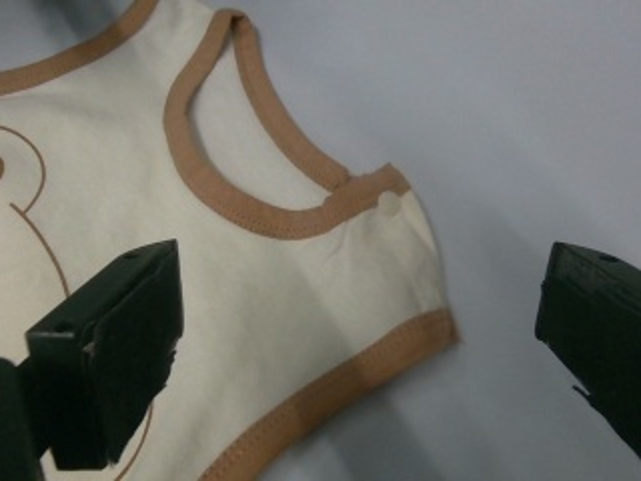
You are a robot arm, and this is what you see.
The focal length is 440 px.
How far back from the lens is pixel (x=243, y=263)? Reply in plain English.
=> From the lens, pixel (x=243, y=263) is about 0.159 m away.
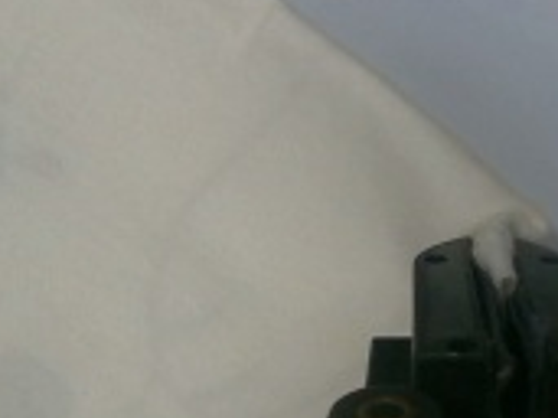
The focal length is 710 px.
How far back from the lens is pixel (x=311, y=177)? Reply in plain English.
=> From the lens, pixel (x=311, y=177) is about 0.166 m away.
